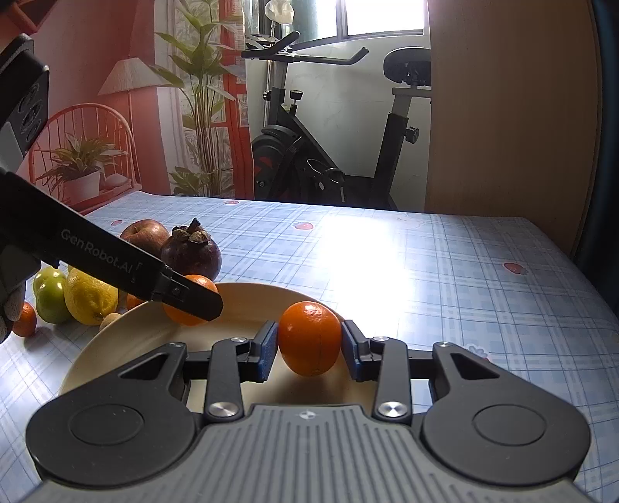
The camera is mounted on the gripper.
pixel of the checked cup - not in the image
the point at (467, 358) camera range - 7.4 cm
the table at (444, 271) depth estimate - 27.1 cm
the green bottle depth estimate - not in frame
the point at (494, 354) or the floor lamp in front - the point at (494, 354)
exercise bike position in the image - (309, 143)
